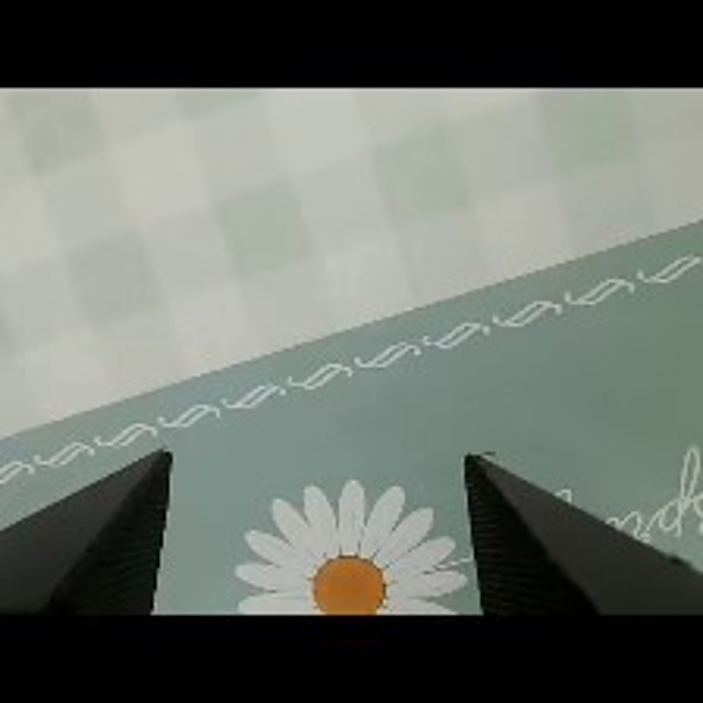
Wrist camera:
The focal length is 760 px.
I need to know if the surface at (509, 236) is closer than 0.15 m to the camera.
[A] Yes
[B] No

B

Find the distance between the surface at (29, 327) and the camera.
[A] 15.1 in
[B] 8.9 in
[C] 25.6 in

A

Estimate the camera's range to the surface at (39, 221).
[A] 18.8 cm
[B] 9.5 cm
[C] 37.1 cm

C

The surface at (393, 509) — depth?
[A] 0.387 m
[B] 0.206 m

A

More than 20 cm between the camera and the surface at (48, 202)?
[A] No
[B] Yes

B

